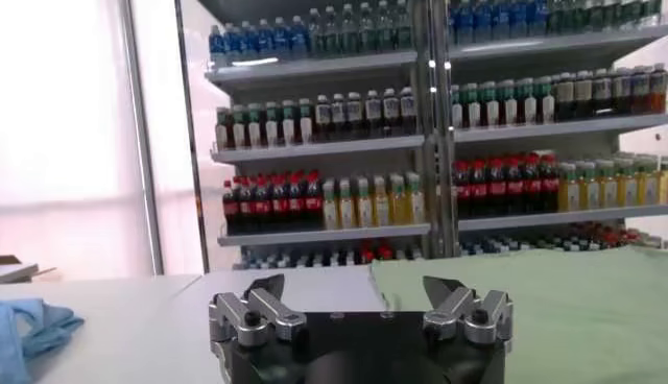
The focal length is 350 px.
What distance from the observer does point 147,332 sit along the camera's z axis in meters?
0.505

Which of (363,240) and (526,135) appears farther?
(363,240)

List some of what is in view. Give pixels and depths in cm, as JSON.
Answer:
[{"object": "shirt", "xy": [521, 302], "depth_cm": 49.4}]

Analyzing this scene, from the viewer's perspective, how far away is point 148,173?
6.846 ft

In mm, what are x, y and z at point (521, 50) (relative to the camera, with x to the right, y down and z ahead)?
(743, -583, 1356)

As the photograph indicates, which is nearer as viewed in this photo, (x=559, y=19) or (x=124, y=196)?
(x=559, y=19)

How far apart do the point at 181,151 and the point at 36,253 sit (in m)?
1.208

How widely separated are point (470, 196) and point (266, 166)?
3.184 feet

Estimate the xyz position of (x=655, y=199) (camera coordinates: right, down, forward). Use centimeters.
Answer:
(127.4, 0.9, 135.1)

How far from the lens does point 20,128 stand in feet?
6.942

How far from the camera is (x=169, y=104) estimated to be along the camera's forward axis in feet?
6.737

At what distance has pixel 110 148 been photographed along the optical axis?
2.104 m

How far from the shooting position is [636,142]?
1.605 metres

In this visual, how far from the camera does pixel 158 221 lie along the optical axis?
2.132 m

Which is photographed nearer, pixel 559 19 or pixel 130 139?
pixel 559 19

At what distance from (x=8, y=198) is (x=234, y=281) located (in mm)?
2409

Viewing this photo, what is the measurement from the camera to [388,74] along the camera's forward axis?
152.6cm

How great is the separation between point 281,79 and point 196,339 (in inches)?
49.12
